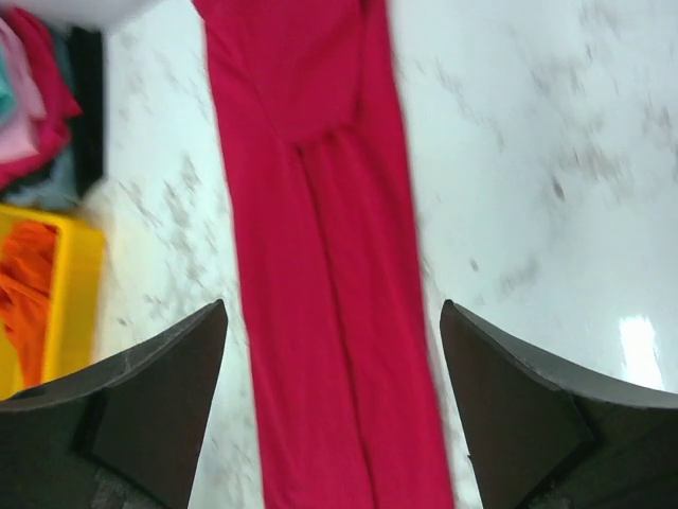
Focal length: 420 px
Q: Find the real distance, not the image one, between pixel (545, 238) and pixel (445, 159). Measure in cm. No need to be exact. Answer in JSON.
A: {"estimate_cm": 10}
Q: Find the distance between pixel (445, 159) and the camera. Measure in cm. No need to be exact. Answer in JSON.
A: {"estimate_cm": 34}
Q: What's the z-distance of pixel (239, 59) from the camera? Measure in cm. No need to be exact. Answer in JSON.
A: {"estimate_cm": 44}
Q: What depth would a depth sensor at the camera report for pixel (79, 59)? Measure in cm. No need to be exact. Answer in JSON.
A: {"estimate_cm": 60}
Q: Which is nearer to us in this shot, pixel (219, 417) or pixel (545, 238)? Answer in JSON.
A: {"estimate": "pixel (545, 238)"}
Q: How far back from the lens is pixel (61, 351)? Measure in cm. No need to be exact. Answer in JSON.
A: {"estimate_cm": 55}
